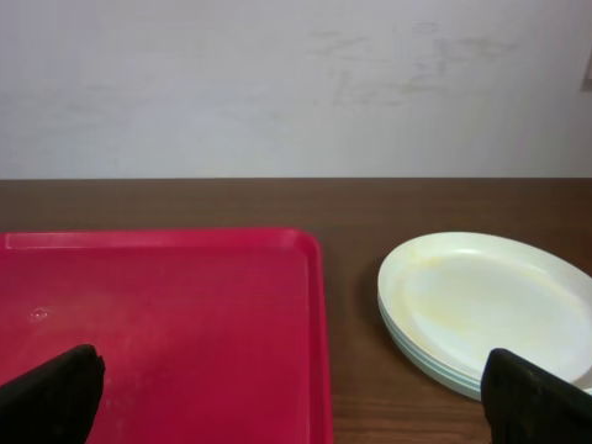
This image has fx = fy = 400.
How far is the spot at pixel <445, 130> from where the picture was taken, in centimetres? 57
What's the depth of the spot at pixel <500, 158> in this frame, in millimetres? 587
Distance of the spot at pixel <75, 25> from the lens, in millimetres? 542
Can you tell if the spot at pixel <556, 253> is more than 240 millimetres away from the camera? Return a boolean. True
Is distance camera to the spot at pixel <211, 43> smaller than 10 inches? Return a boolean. False
